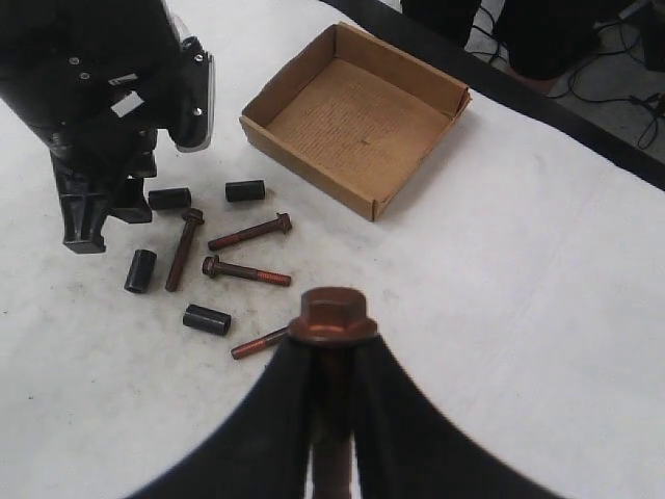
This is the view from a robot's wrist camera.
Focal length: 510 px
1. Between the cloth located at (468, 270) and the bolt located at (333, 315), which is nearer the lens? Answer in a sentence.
Between the cloth located at (468, 270) and the bolt located at (333, 315), the nearer to the camera turns out to be the bolt.
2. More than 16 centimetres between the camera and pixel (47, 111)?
Yes.
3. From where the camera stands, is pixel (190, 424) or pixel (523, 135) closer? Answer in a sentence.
Of pixel (190, 424) and pixel (523, 135), the one in front from the camera's view is pixel (190, 424).
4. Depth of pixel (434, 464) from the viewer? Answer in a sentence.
The depth at pixel (434, 464) is 6.7 centimetres.
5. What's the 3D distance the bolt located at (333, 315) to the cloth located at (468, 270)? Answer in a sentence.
The actual distance between the bolt located at (333, 315) and the cloth located at (468, 270) is close to 35.0 centimetres.
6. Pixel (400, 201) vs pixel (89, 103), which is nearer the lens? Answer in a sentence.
Between pixel (400, 201) and pixel (89, 103), the one closer to the camera is pixel (89, 103).
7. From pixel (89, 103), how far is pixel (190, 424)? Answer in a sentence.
In the real scene, pixel (89, 103) and pixel (190, 424) are separated by 24.1 centimetres, point to point.
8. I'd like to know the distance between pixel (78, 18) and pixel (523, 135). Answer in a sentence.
The 3D distance between pixel (78, 18) and pixel (523, 135) comes to 39.2 centimetres.
